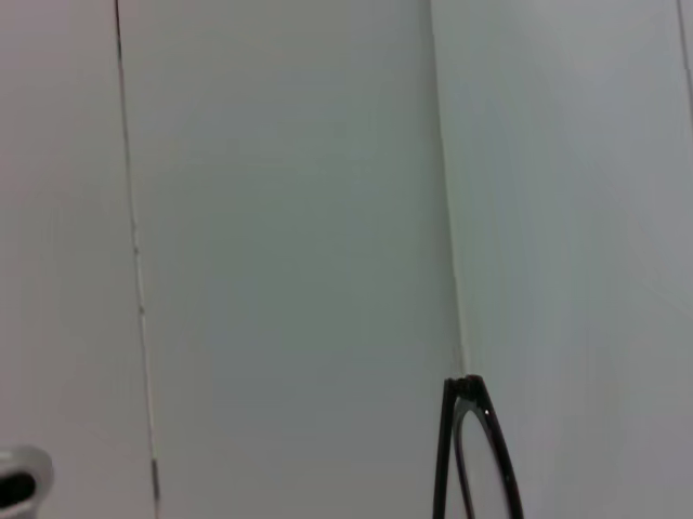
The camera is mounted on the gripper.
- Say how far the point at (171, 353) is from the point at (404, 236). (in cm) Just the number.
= 31.8
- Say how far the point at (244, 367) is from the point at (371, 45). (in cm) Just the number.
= 42.4
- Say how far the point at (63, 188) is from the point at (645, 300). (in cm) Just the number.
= 59.6
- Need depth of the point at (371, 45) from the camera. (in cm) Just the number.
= 81.7
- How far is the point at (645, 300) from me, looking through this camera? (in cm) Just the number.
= 59.6
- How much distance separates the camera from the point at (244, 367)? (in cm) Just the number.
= 77.7
